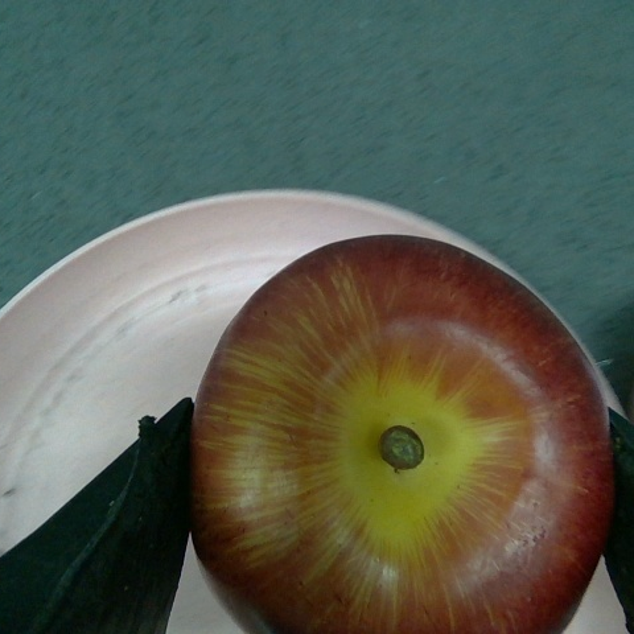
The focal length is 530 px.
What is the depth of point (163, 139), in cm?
23.7
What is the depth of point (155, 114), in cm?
24.3
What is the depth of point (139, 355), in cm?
18.2
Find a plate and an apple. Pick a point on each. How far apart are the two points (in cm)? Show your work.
Plate: at (108, 337), depth ≈ 18.2 cm
Apple: at (402, 468), depth ≈ 7.6 cm
Offset in the image plane ≈ 9.0 cm
Depth offset = 18.2 - 7.6 = 10.6 cm
Total distance = sqrt(offset in the image plane^2 + depth offset^2) = sqrt(9.0^2 + 10.6^2) = 13.9 cm
